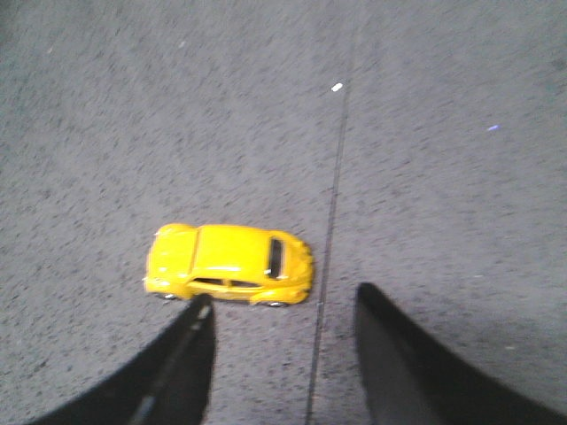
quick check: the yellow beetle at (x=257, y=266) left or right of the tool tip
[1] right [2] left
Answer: [2] left
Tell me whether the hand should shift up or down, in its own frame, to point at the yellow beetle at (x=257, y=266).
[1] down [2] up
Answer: [1] down
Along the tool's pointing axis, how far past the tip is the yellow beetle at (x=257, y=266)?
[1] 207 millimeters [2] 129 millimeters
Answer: [2] 129 millimeters
